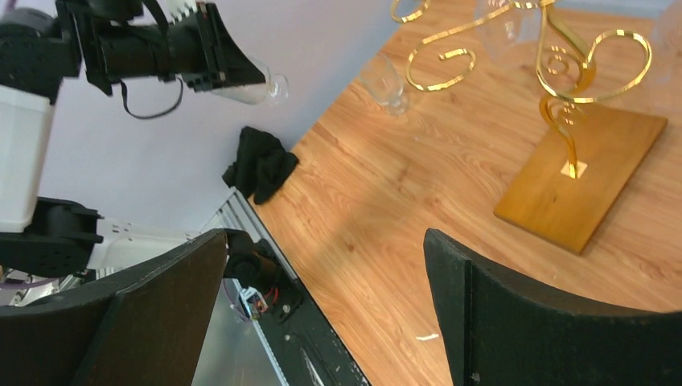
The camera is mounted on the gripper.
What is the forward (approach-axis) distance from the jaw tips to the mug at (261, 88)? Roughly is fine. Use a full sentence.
The mug at (261, 88) lies ahead of the gripper tips, along the gripper axis, by 36 centimetres.
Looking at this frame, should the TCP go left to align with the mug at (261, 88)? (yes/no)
Yes.
